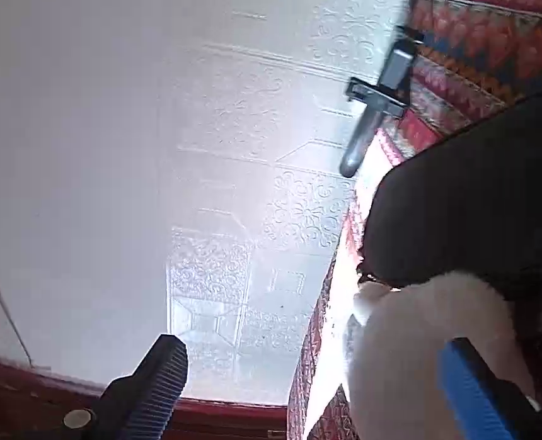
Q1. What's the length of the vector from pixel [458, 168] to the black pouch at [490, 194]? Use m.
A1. It's about 0.038 metres.

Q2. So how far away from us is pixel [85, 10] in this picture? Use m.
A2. 0.476 metres, roughly.

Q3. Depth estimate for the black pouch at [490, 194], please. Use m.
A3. 0.189 metres, roughly.

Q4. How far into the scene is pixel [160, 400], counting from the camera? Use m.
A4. 0.088 metres, roughly.

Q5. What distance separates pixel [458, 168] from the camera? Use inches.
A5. 8.8 inches or so.

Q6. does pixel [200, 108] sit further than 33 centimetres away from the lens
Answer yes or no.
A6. Yes

